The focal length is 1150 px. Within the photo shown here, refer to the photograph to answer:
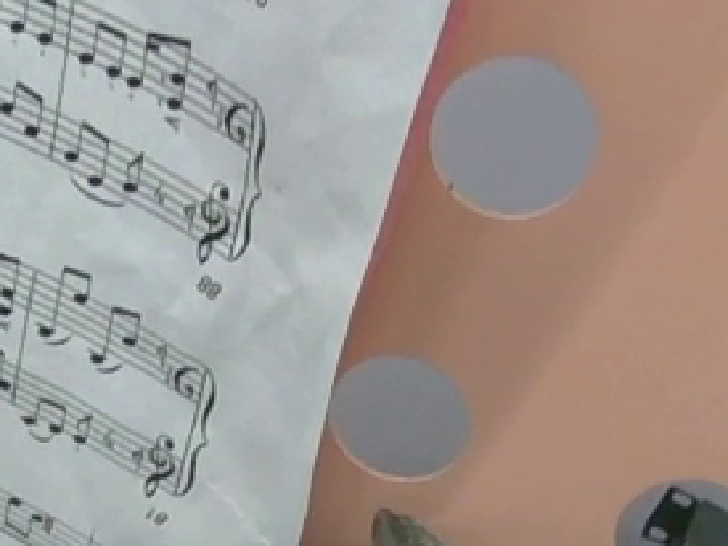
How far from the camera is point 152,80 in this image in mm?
144

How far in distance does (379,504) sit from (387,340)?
0.088 ft

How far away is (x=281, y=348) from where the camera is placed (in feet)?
0.496

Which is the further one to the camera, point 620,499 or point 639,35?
point 620,499

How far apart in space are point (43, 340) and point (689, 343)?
89 mm

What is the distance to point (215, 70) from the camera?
0.142m

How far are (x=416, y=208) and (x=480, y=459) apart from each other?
0.123 ft

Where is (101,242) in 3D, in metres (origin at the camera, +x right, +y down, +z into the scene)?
(-0.036, -0.004, 0.157)

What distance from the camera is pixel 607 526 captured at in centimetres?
16.1

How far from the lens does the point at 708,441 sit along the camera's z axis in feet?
0.501

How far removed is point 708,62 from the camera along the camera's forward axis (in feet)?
0.447

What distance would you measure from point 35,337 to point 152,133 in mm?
40

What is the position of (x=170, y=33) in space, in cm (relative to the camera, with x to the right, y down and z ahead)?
(-2.4, -2.9, 14.2)

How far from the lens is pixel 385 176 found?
0.139 m

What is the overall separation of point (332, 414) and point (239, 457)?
0.015 meters

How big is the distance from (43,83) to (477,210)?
0.059 meters

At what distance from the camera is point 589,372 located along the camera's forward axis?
0.153m

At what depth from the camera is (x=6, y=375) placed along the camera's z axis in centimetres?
17.0

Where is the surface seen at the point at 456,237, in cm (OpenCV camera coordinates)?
(1.1, -0.4, 15.1)
